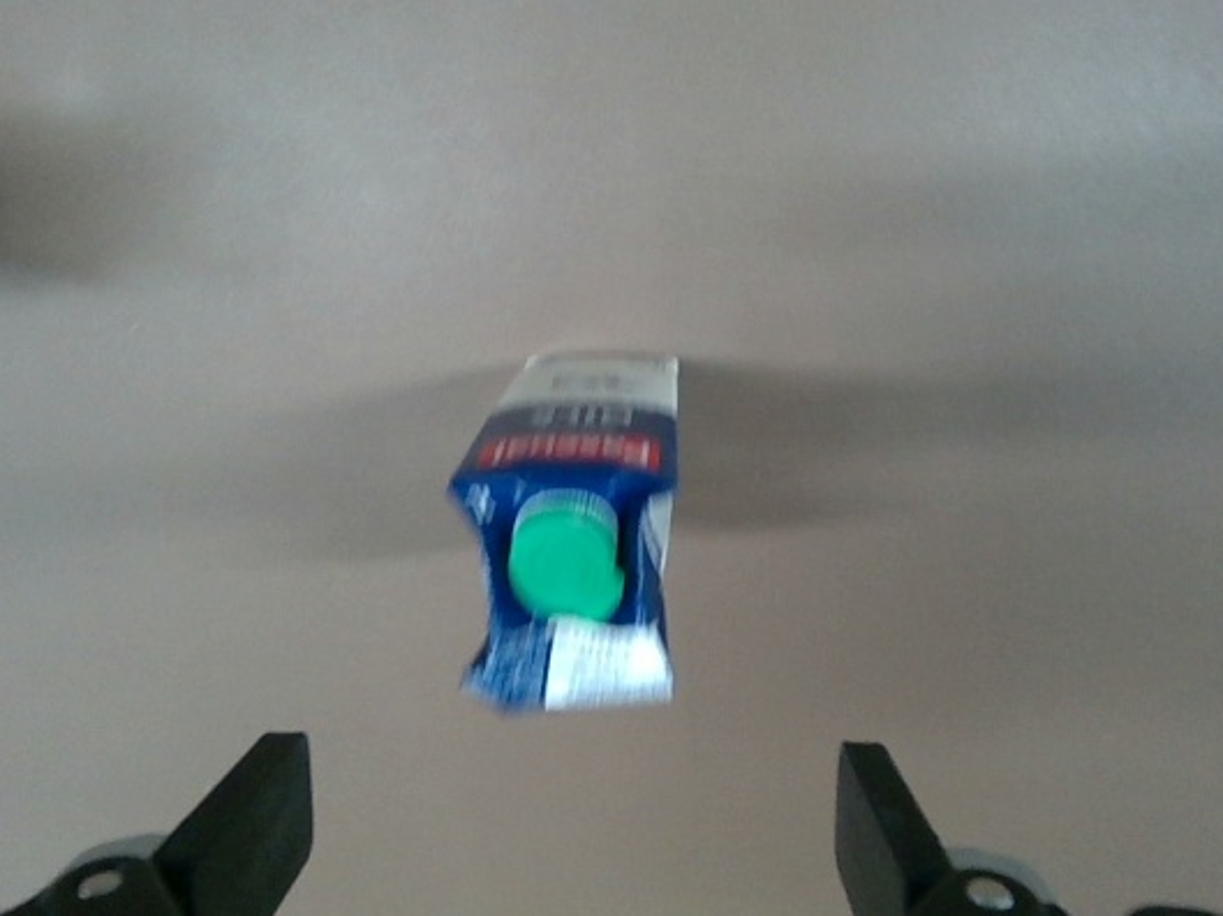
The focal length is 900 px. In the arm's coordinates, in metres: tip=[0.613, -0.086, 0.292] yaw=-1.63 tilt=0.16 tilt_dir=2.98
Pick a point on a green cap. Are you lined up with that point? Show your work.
Green cap: pixel (565, 570)
Where the gripper would land: (600, 586)
Gap right in the picture ~ -0.010 m
Gap up in the picture ~ 0.004 m
Picture right, in the arm's axes = (cos(yaw), sin(yaw)) = (cos(-1.63), sin(-1.63)) = (-0.059, -0.998)
Picture up, in the arm's axes = (-sin(yaw), cos(yaw)) = (0.998, -0.059)
Move = gap right * picture right + gap up * picture up = -0.010 * (-0.059, -0.998) + 0.004 * (0.998, -0.059) = (0.005, 0.010) m
Goal = tip + move = (0.613, -0.086) + (0.005, 0.010) = (0.618, -0.076) m
Length of the move = sqrt(0.005**2 + 0.010**2) = 0.011 m
Lined up (within 0.02 m)? 0.011 < 0.02, so yes
